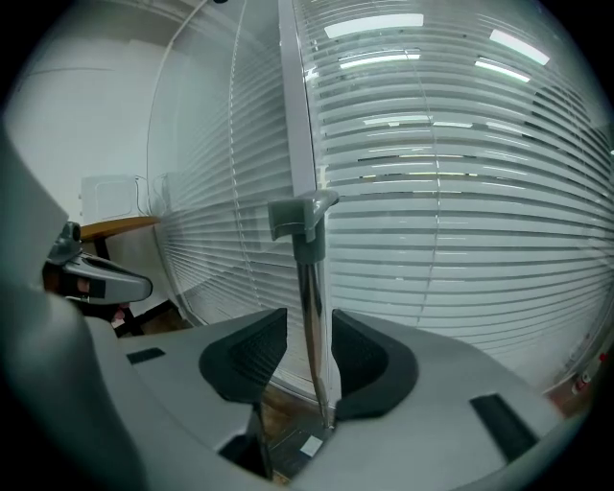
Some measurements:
- lens-to-surface at (285, 280) distance: 266 mm.
- estimated 3D distance, the surface at (211, 262) to the surface at (224, 168): 272 mm.
- depth at the surface at (358, 143): 155 mm.
- how much farther the surface at (211, 262) is than the surface at (224, 168): 127 mm.
- the surface at (285, 280) → the surface at (335, 147) length: 233 mm.
- depth at the surface at (335, 147): 167 mm.
- the surface at (316, 181) depth estimate: 187 mm.
